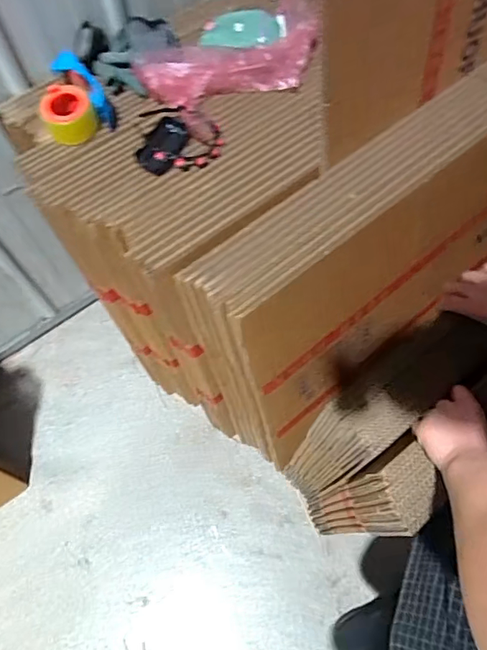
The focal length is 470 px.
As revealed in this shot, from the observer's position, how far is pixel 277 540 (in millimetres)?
1240

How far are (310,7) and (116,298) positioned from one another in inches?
29.30

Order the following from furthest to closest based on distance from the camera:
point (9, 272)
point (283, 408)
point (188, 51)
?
point (9, 272), point (283, 408), point (188, 51)

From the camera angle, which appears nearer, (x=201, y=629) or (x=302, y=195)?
(x=302, y=195)

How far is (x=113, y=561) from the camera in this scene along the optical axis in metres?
1.20

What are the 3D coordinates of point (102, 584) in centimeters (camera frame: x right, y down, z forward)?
(-34.9, 64.2, 117.4)

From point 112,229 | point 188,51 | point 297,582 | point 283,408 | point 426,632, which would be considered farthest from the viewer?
point 297,582

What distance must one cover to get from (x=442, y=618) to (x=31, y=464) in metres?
1.11

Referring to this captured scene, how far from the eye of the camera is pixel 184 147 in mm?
875

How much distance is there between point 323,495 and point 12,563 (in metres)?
0.82

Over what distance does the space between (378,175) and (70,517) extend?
3.705ft

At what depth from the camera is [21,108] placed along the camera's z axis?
926mm

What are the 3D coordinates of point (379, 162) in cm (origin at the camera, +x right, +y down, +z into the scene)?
(24.4, -29.1, 85.2)

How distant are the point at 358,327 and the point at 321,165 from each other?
0.38 metres

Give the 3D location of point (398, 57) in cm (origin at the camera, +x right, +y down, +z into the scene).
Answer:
(27.1, -46.7, 83.1)

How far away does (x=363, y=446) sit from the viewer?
60.6 centimetres

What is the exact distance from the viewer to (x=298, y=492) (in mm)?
1282

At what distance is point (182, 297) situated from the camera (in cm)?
78.3

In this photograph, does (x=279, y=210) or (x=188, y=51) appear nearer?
(x=279, y=210)

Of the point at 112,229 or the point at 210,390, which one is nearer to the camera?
the point at 112,229

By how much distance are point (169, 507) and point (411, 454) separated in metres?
0.86

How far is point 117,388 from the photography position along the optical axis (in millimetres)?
1455

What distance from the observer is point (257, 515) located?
1.27 meters
